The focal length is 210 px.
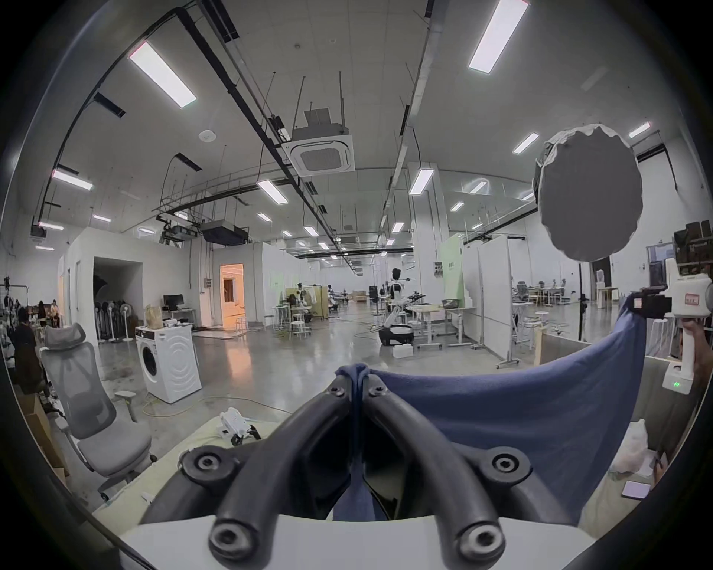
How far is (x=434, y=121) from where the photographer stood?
385.6 cm

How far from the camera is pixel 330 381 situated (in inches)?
104.30

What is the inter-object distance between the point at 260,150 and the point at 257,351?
16.993ft

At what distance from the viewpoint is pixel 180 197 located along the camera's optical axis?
5.334 metres

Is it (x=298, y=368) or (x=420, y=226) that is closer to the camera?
(x=298, y=368)

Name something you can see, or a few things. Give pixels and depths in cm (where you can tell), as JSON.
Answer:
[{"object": "shiny grey floor", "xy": [270, 366], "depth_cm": 319.7}, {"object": "white washing machine", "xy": [169, 362]}]

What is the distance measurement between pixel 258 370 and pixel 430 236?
5589 mm

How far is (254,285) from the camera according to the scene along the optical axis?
661.0 cm

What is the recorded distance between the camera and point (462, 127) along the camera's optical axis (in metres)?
3.882

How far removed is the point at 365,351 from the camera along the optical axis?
3937 mm

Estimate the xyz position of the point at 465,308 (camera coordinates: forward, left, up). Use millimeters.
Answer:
(3509, -1972, -416)

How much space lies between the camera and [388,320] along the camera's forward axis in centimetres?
416.7

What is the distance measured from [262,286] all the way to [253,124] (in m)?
5.198

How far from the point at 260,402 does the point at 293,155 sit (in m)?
3.428

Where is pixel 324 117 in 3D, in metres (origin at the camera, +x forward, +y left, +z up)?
(3.842, 0.749, 3.922)

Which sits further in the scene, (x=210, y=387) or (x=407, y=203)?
(x=407, y=203)

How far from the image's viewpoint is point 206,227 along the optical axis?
5370 millimetres

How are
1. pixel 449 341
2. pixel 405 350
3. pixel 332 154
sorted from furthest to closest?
pixel 449 341 > pixel 405 350 > pixel 332 154
